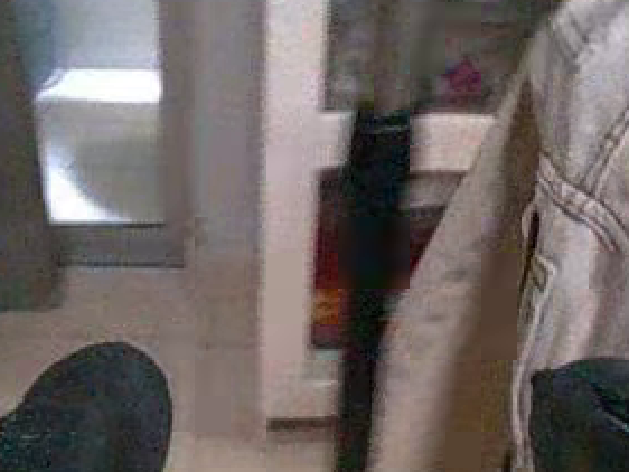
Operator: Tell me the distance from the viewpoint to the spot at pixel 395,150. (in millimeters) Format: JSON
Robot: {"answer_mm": 329}
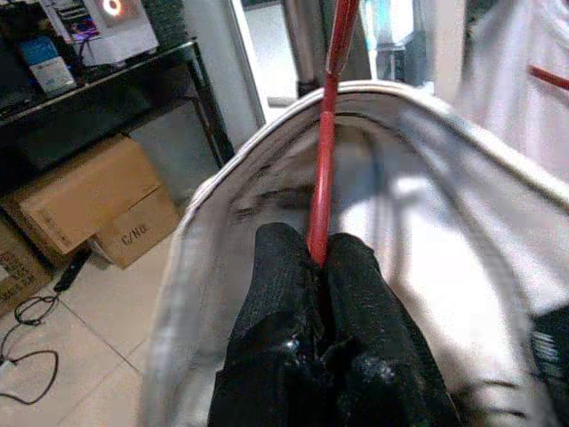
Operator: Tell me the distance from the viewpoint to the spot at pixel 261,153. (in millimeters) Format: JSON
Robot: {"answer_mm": 117}
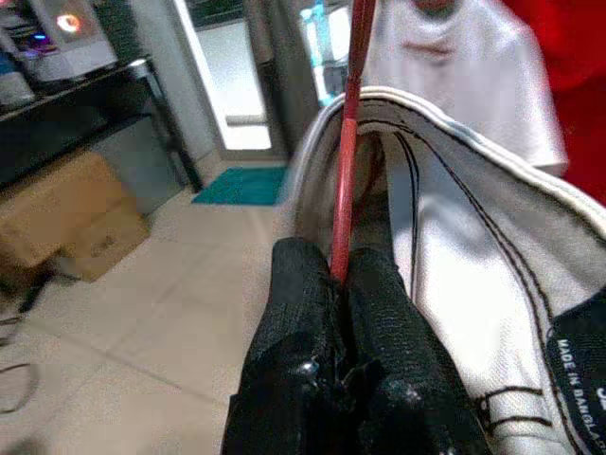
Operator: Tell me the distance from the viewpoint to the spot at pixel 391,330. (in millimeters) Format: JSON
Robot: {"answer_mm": 62}
